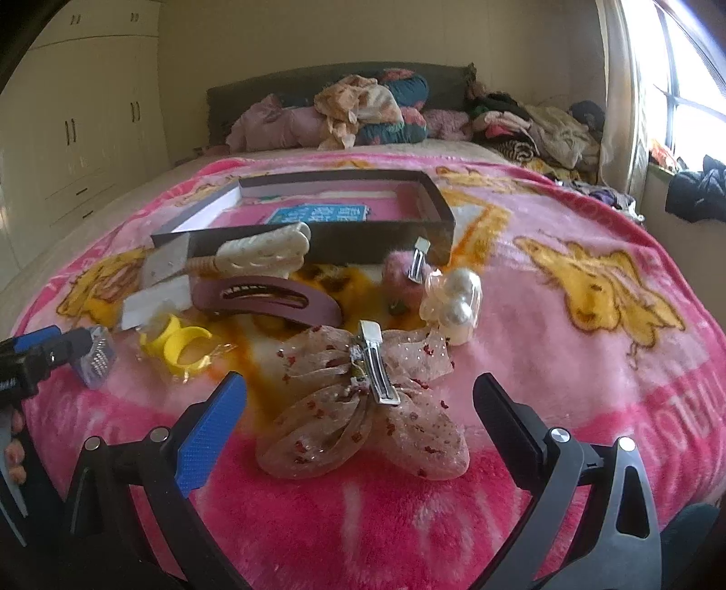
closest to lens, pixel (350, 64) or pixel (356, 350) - pixel (356, 350)
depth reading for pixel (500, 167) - 613 millimeters
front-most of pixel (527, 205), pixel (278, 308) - pixel (278, 308)
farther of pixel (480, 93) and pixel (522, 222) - pixel (480, 93)
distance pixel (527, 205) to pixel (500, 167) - 323 millimeters
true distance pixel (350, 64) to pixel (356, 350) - 2293 millimeters
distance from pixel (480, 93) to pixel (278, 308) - 2088 millimeters
